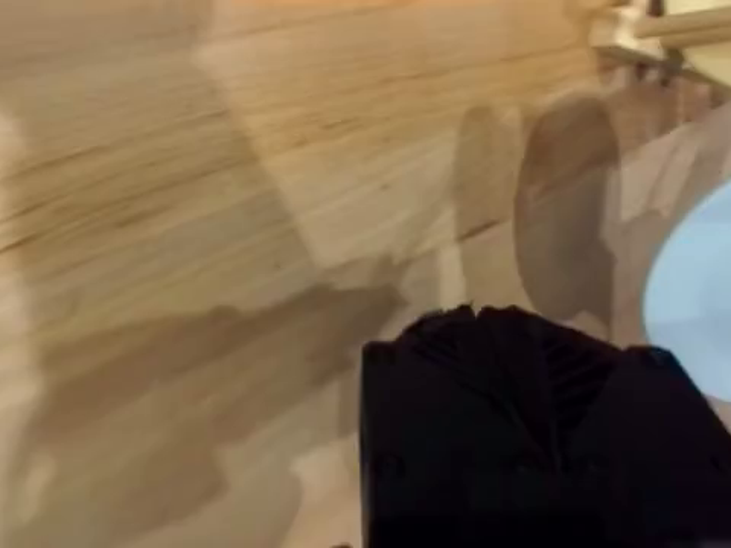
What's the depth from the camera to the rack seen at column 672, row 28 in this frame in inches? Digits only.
9.7
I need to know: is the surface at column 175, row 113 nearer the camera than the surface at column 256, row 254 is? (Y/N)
Y
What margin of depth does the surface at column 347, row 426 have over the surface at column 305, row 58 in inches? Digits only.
2.0
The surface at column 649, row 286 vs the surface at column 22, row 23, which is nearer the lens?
surface at column 22, row 23
